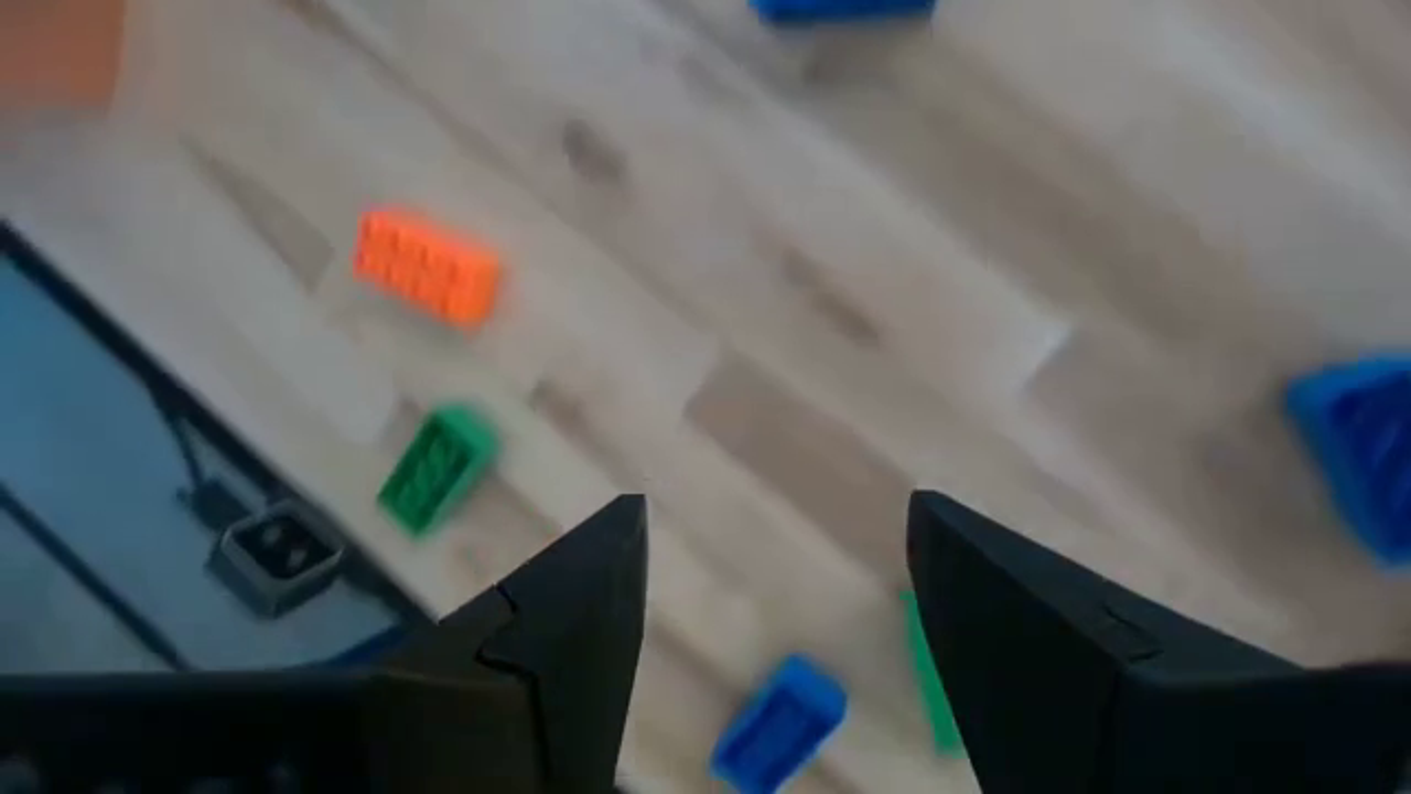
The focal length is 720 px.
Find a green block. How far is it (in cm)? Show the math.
Location: (444, 464)
Edge pixels: (410, 446), (466, 492)
Apparent size = √((466 − 410)² + (492 − 446)²) = 72 px
Physical size ≈ 3.4 cm
Depth = focal length × physical size / apparent size = 720 × 3.4 / 72 = 34.0 cm
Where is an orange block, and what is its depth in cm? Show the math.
Location: (419, 261)
Edge pixels: (360, 235), (494, 296)
Apparent size = √((494 − 360)² + (296 − 235)²) = 147 px
Physical size ≈ 6.8 cm
Depth = focal length × physical size / apparent size = 720 × 6.8 / 147 = 33.3 cm
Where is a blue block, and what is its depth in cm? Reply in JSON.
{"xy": [777, 735], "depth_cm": 32.9}
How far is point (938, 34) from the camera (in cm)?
26.2
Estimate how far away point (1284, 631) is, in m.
0.27
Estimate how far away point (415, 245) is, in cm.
32.5
